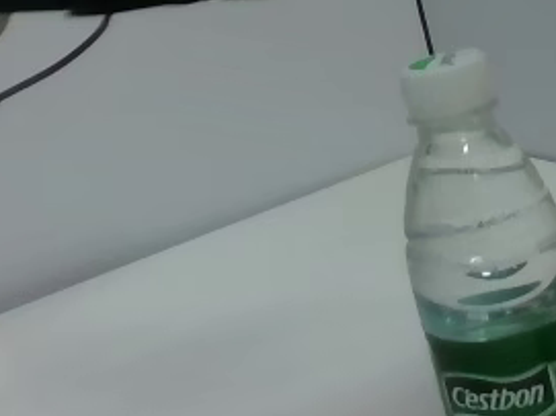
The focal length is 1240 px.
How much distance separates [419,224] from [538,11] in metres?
0.429

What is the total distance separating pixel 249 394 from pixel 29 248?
0.306 metres

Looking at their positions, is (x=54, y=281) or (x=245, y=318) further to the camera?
(x=54, y=281)

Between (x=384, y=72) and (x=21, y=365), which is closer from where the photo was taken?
(x=21, y=365)

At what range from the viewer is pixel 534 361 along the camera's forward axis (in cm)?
44.0

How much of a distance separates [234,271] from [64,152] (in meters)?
0.158

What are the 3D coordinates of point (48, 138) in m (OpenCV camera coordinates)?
(-0.164, -0.050, 0.893)

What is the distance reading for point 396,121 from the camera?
39.21 inches

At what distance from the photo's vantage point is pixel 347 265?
2.615ft

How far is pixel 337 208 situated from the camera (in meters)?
0.917

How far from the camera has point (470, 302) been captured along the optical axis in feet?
1.440

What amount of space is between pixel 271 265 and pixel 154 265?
10.7cm

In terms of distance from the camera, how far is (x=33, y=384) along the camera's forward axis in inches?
29.39

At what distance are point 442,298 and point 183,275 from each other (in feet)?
1.441

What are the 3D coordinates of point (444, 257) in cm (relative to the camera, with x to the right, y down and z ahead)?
(5.9, 1.8, 44.1)

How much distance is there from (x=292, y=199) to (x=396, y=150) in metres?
0.098

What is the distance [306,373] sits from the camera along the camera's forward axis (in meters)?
0.657

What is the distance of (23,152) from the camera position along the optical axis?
0.889 m

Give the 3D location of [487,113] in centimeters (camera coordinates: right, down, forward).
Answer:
(7.4, -3.3, 43.4)

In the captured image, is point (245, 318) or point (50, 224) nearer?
point (245, 318)

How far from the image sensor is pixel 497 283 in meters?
0.435
